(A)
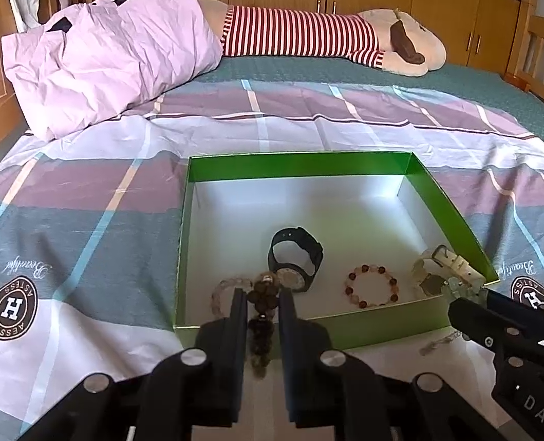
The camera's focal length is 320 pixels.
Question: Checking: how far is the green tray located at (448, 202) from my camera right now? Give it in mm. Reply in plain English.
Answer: The depth of the green tray located at (448, 202) is 306 millimetres.

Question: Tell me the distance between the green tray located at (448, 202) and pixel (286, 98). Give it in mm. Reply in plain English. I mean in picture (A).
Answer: The distance of the green tray located at (448, 202) from pixel (286, 98) is about 451 millimetres.

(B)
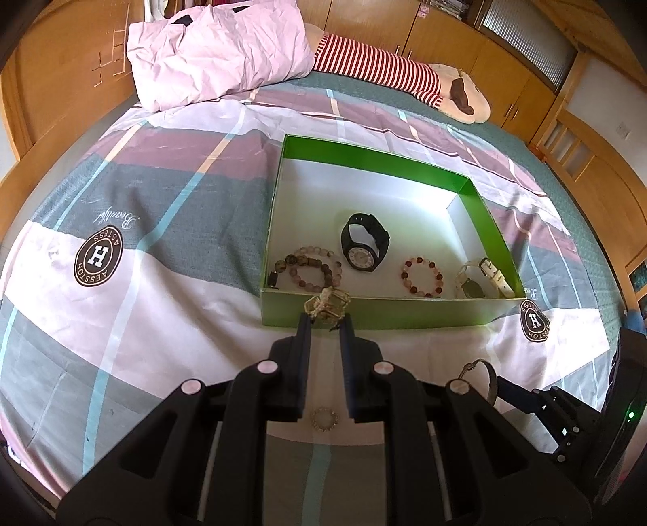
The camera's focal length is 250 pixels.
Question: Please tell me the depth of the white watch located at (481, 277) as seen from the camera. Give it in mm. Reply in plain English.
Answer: The distance from the camera to the white watch located at (481, 277) is 242 millimetres.

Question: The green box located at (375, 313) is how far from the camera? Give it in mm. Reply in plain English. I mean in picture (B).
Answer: The camera sees the green box located at (375, 313) at a depth of 196 millimetres.

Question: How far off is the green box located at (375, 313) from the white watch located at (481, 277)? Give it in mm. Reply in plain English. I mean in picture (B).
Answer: The white watch located at (481, 277) and the green box located at (375, 313) are 146 millimetres apart.

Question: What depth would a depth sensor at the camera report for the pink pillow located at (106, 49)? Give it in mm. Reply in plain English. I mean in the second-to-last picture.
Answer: Seen from the camera, the pink pillow located at (106, 49) lies at a depth of 509 millimetres.

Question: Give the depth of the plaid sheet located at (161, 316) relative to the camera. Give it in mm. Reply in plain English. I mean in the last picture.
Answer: The range from the camera to the plaid sheet located at (161, 316) is 191 millimetres.

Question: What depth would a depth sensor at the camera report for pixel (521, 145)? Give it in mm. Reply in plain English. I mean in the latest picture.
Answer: Pixel (521, 145) sits 1028 millimetres from the camera.

